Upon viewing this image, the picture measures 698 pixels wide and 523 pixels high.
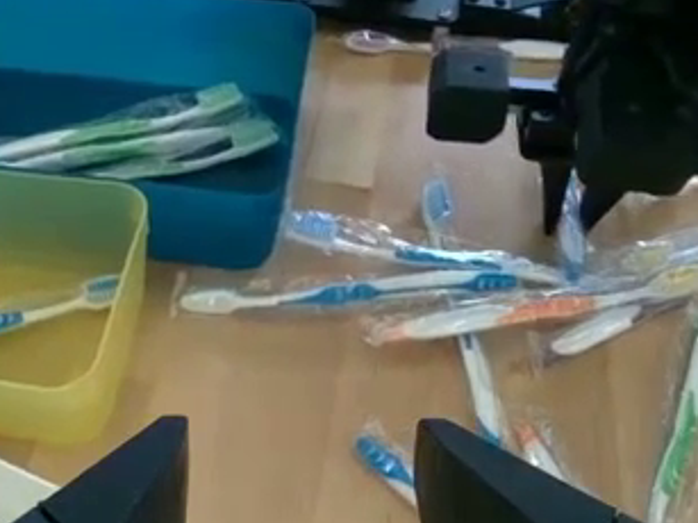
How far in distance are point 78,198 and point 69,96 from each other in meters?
0.177

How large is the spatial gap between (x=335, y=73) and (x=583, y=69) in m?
0.219

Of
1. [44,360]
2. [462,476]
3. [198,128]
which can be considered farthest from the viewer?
[198,128]

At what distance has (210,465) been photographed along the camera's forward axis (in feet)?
1.130

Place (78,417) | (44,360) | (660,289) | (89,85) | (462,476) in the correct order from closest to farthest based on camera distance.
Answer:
(462,476), (78,417), (44,360), (660,289), (89,85)

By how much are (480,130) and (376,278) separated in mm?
95

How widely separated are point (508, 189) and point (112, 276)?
25.8 cm

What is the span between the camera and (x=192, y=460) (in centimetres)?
34.5

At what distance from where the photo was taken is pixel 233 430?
358mm

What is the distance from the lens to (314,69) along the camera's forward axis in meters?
0.566

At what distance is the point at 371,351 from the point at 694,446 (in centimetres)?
16.5

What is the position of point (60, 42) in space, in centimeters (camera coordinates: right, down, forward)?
(-20.6, -15.7, 51.2)

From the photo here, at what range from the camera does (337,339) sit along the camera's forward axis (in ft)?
1.322

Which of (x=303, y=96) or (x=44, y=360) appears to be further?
(x=303, y=96)

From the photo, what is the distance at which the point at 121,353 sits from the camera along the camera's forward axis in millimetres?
361

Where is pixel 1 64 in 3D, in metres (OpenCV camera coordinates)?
(-0.256, -0.146, 0.521)

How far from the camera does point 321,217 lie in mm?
426

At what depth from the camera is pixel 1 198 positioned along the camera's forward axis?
374 mm

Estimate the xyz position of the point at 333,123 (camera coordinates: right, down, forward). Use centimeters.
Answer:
(-1.3, -9.5, 52.6)

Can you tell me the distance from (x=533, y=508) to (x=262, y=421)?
11.78 inches

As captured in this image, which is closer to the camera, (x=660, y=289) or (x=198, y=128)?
(x=660, y=289)

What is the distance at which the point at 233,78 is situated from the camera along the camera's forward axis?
52.7cm

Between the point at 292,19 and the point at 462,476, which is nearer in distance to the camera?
the point at 462,476
